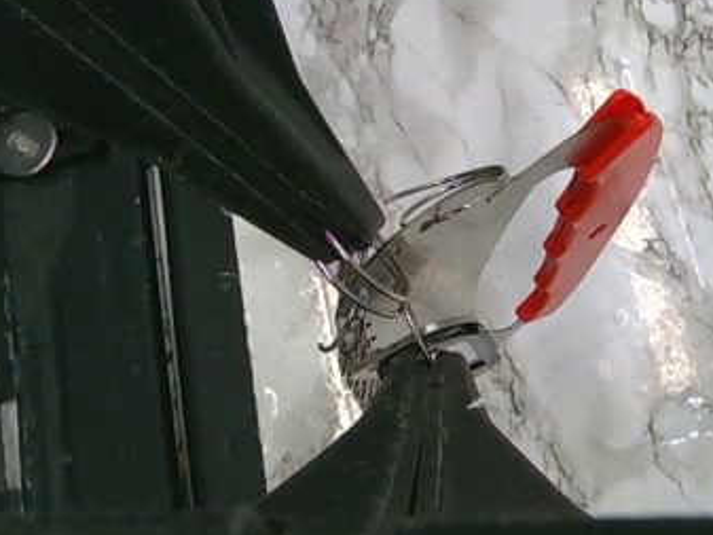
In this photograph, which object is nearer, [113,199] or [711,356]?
[711,356]

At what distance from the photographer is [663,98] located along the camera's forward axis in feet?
1.05

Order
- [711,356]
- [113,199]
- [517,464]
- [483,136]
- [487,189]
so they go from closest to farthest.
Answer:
[517,464] → [487,189] → [711,356] → [483,136] → [113,199]

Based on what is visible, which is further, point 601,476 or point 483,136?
point 483,136

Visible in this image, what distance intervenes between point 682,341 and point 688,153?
7.5cm

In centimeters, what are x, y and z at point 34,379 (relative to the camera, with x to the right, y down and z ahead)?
(-13.1, 4.6, 36.2)

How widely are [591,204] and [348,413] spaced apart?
0.16 meters

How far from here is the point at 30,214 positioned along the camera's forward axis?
380 mm

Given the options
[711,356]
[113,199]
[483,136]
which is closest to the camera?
[711,356]

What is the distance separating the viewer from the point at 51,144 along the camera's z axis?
1.249ft

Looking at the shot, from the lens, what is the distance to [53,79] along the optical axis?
0.10 meters

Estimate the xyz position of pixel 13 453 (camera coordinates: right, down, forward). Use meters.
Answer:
(-0.137, 0.075, 0.354)

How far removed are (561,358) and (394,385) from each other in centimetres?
19.7

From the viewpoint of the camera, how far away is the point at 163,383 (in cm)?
35.0

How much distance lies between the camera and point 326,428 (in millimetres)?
326

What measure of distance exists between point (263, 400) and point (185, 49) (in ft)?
0.80

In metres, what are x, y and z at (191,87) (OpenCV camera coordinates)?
(-0.020, -0.023, 0.107)

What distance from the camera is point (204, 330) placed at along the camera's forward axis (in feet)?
1.15

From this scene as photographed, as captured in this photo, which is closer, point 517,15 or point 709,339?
point 709,339

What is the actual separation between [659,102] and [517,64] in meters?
0.06

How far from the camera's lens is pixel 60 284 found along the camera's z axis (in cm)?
36.9

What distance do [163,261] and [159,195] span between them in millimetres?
30

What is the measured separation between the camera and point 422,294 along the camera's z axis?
0.15m
